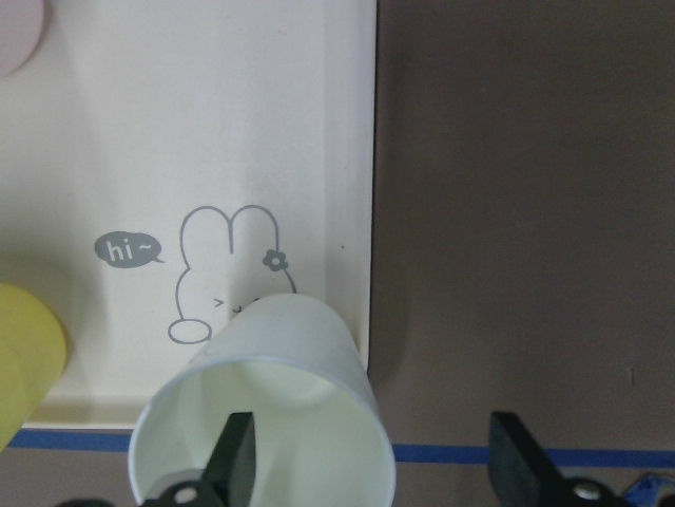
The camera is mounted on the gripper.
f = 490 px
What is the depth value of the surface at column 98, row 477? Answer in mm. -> Approx. 245 mm
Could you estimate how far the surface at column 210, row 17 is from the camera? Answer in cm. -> Approx. 18.7 cm
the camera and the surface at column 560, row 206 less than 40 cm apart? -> Yes
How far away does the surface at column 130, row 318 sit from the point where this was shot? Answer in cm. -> Approx. 22.0 cm
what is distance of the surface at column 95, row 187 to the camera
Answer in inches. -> Approx. 8.1 in
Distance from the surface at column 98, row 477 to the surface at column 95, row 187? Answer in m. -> Approx. 0.147 m
